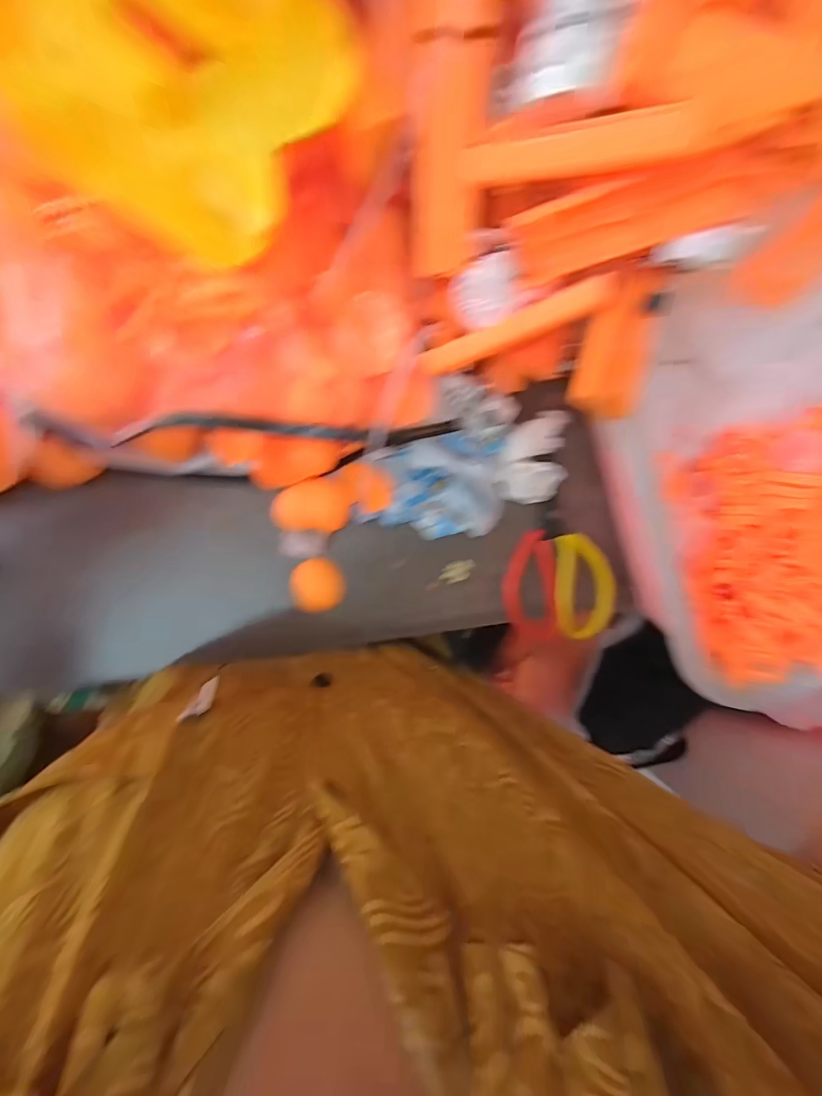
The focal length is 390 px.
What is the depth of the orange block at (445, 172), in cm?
21.2
